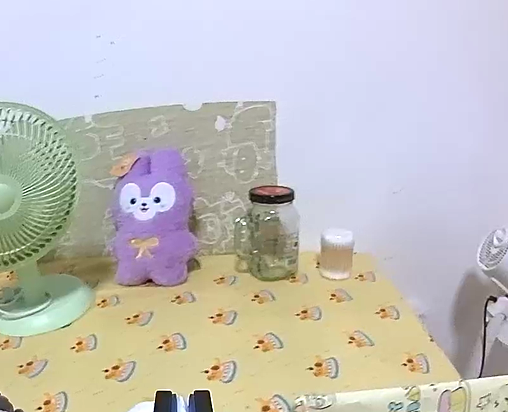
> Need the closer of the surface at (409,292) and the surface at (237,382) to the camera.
the surface at (237,382)
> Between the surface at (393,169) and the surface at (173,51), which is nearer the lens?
the surface at (173,51)
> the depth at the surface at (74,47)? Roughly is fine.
0.60 m
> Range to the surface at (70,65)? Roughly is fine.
0.60 m
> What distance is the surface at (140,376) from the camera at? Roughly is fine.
0.39 m
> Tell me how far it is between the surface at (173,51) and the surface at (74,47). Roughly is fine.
0.17 m
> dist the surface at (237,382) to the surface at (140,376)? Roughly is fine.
0.11 m
